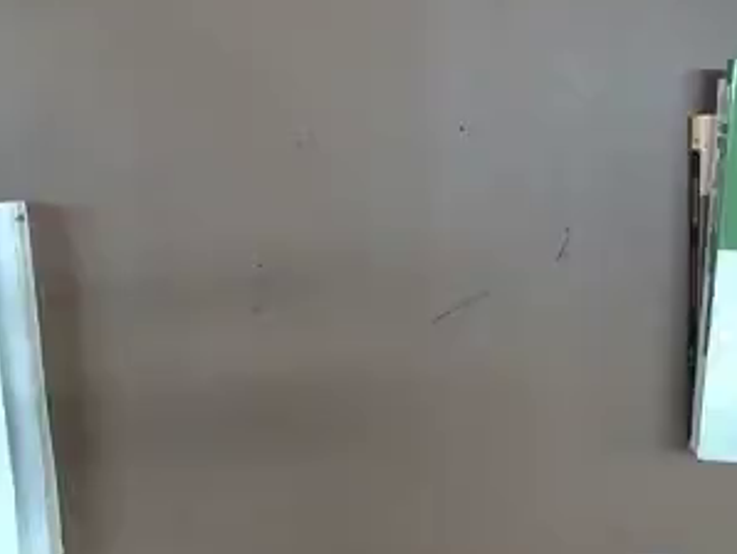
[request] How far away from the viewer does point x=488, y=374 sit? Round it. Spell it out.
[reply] Sixty-two centimetres
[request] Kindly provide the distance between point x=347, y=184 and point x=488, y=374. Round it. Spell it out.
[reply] Fifteen centimetres
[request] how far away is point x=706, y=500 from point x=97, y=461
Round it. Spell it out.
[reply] Forty centimetres
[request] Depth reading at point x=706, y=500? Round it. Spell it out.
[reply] Sixty-one centimetres
